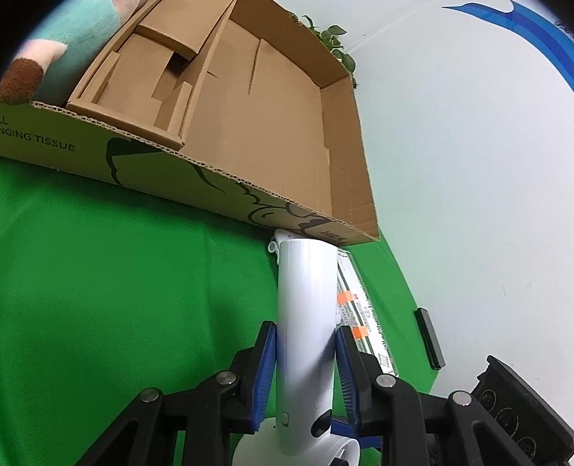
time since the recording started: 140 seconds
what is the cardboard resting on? the cardboard is resting on the green surface.
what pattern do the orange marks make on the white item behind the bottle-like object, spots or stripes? stripes
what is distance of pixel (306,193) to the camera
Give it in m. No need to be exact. 0.33 m
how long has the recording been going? it has been going for 140 seconds.
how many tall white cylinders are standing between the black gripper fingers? there is one tall white cylinder between the gripper fingers.
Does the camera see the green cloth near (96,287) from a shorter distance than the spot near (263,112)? yes
